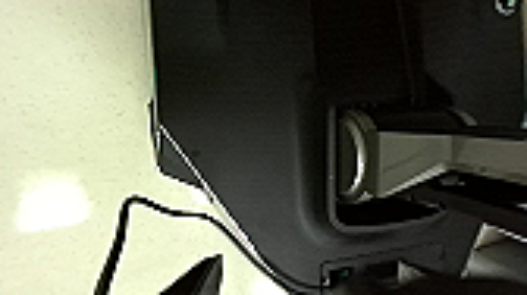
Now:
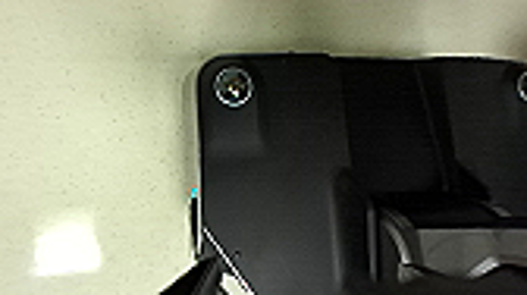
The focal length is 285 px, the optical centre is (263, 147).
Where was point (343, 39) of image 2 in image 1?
out of view
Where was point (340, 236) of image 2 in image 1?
[301, 137]
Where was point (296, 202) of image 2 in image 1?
[258, 103]
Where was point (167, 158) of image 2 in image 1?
[134, 81]
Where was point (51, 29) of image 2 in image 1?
out of view
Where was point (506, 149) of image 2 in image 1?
[475, 62]
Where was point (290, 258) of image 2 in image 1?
[250, 158]
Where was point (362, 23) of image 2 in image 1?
out of view
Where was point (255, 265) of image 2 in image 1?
[215, 164]
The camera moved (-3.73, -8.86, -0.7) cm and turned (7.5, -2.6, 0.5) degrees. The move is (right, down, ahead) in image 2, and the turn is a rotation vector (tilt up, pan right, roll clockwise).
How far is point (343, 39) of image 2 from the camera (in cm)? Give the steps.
In image 1: out of view, so can't triangulate
Depth ≈ 77.0 cm
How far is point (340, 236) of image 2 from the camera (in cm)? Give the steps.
In image 1: (301, 137)
Lens distortion: small
Corrected for the turn = (301, 137) rotated by (-7.5, 2.6, -0.5) degrees = (315, 174)
Disparity in y = 174 - 236 = -62 px
Pixels from centre = 174 - 147 = 27 px
Depth = (focal length · move down - pixels from centre · move ahead) / disparity = (285 · (-8.86) - 27 · (-0.7)) / (-62) = (-2525.1 - (-18.9)) / (-62) = -2506.2 / (-62) = 40.4 cm
